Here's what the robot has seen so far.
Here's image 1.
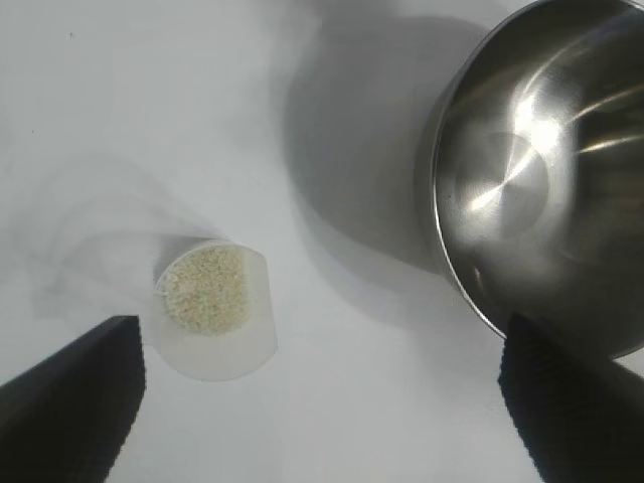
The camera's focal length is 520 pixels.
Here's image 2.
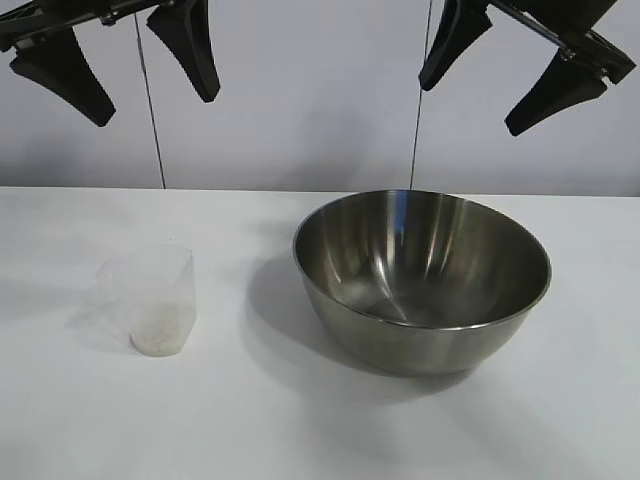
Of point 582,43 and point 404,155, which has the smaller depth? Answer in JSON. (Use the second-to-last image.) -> {"result": "point 582,43"}
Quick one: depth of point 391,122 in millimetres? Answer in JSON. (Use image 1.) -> {"result_mm": 368}
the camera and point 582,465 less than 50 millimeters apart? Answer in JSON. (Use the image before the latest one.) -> {"result": false}
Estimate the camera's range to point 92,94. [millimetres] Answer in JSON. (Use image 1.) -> {"result_mm": 319}
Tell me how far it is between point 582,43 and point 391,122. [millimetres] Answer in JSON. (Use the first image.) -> {"result_mm": 125}
